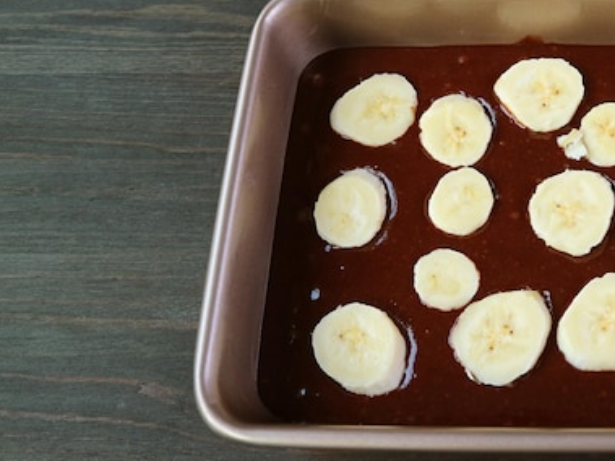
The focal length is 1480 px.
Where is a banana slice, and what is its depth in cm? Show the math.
Position in the image: (502, 336)
Edge pixels: (463, 366), (546, 302)
Span in the image = √((546 - 463)² + (366 - 302)²) = 105 px
True span ≈ 3.5 cm
Depth = focal length · true span / span in the image = 1480 · 3.5 / 105 = 49.3 cm
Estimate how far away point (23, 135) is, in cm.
57.1
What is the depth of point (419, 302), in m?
0.508
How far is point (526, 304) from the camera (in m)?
0.501
